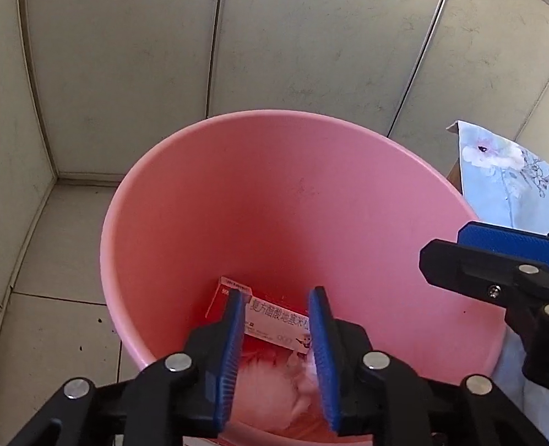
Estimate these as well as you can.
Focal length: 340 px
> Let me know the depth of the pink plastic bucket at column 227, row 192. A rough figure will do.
26 centimetres
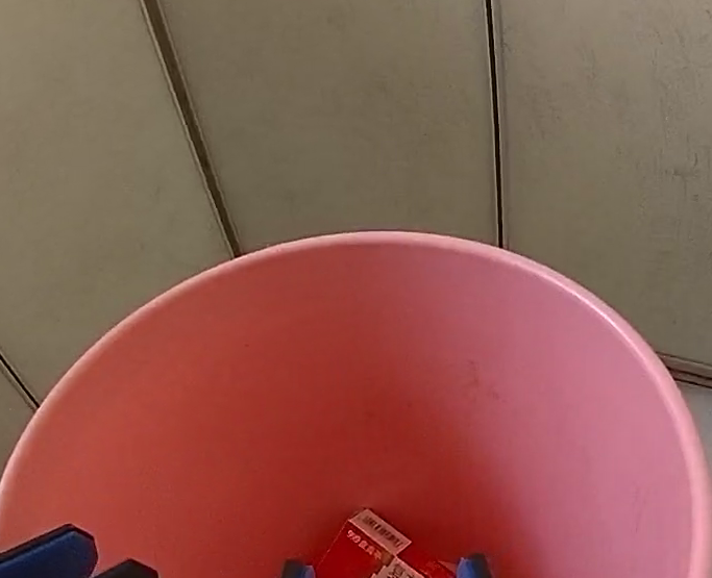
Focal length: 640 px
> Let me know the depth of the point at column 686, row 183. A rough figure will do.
55 centimetres
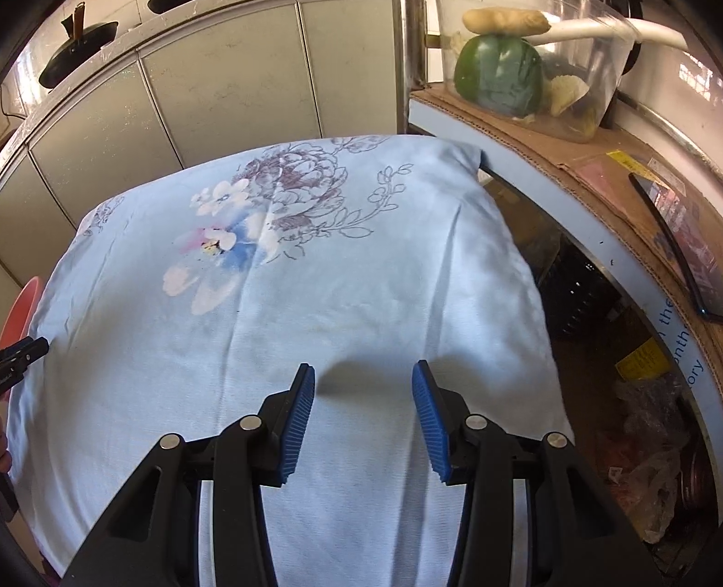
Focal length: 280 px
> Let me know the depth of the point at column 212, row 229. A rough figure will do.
21 centimetres
